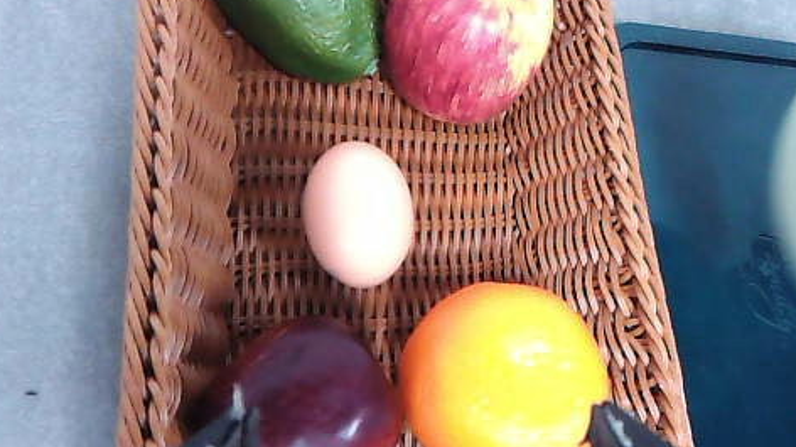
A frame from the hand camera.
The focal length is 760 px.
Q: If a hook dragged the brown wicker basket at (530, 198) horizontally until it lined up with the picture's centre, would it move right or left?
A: left
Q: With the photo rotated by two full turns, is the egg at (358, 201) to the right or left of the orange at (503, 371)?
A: left
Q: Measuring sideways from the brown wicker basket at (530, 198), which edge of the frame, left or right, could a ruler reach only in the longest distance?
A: left
